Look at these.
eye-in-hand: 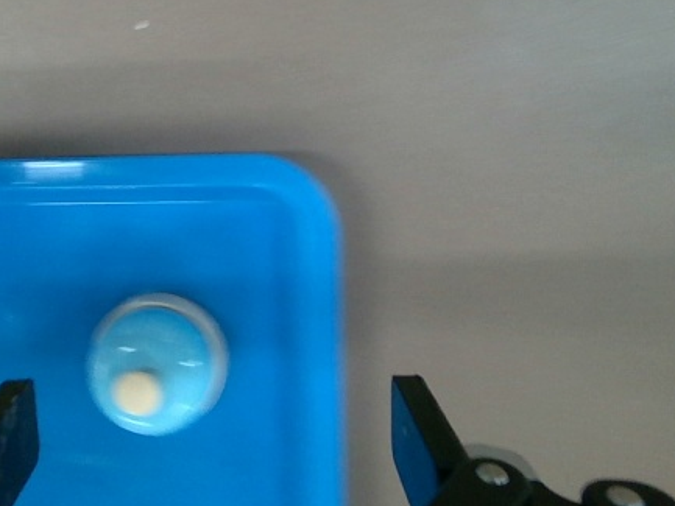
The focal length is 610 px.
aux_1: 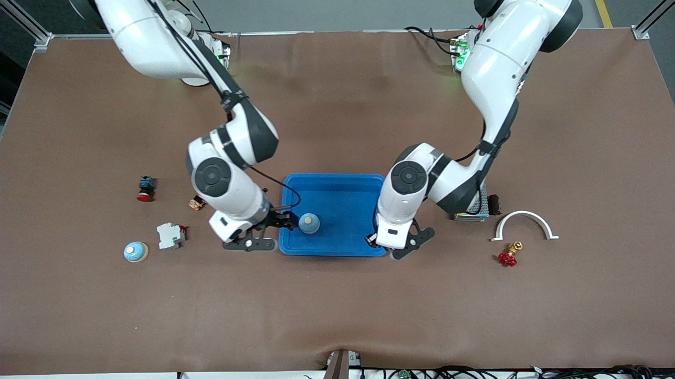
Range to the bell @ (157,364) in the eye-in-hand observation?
Around 0.267 metres
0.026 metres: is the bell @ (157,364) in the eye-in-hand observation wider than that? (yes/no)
Yes
